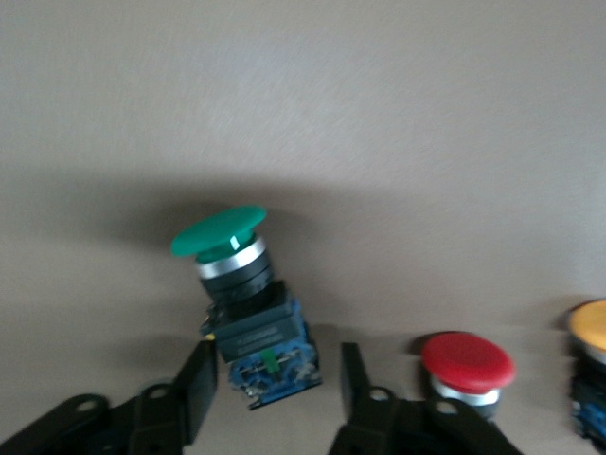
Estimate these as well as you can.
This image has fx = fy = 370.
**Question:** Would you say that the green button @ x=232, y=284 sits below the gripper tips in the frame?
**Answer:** No.

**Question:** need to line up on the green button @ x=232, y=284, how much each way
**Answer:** 18 millimetres to the left, 40 millimetres up.

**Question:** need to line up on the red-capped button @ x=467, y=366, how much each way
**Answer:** 84 millimetres to the right, 3 millimetres down.

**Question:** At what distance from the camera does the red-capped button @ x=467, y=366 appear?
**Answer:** About 165 millimetres.

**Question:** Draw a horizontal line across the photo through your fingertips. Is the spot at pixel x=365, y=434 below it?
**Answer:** Yes.

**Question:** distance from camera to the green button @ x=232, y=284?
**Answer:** About 145 millimetres.

